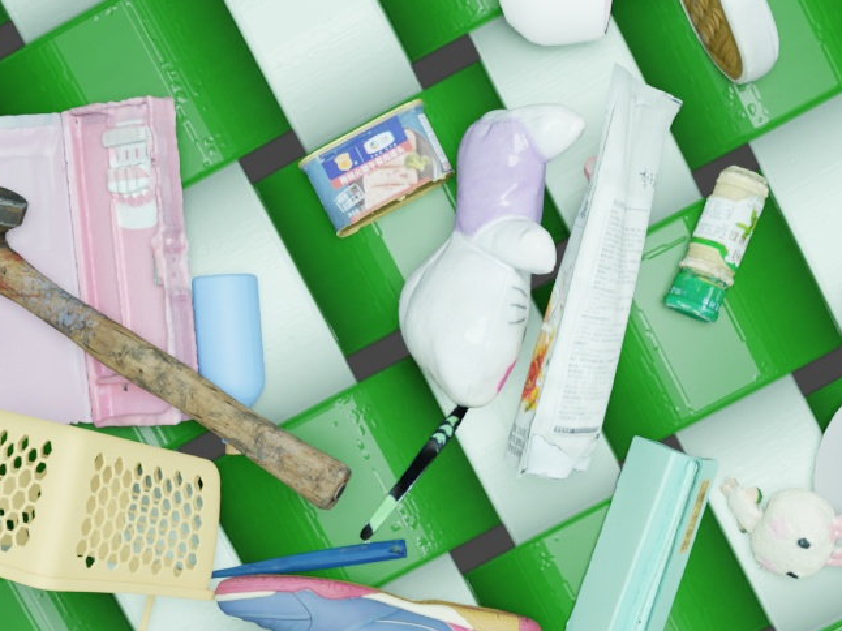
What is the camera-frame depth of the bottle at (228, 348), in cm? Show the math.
Opposite edges: (233, 273), (245, 405)
Physical size across the line of sight ≈ 9.8 cm
Size in pixels = sqrt((245 - 233)^2 + (405 - 273)^2) = 133 px
Focal length ≈ 1200 px
Distance = focal length * physical size / size in pixels = 1200 * 9.8 / 133 = 88.4 cm
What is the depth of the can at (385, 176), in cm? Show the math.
Opposite edges: (319, 200), (436, 137)
Physical size across the line of sight ≈ 9.6 cm
Size in pixels = sqrt((436 - 319)^2 + (200 - 137)^2) = 133 px
Distance = focal length * physical size / size in pixels = 1200 * 9.6 / 133 = 86.6 cm
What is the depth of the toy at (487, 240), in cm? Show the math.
Opposite edges: (558, 106), (443, 399)
Physical size across the line of sight ≈ 21.7 cm
Size in pixels = sqrt((558 - 443)^2 + (399 - 106)^2) = 315 px
Distance = focal length * physical size / size in pixels = 1200 * 21.7 / 315 = 82.7 cm
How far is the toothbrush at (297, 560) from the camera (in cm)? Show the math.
Opposite edges: (211, 575), (406, 547)
Physical size across the line of sight ≈ 15.0 cm
Size in pixels = sqrt((406 - 211)^2 + (575 - 547)^2) = 197 px
Distance = focal length * physical size / size in pixels = 1200 * 15.0 / 197 = 91.4 cm
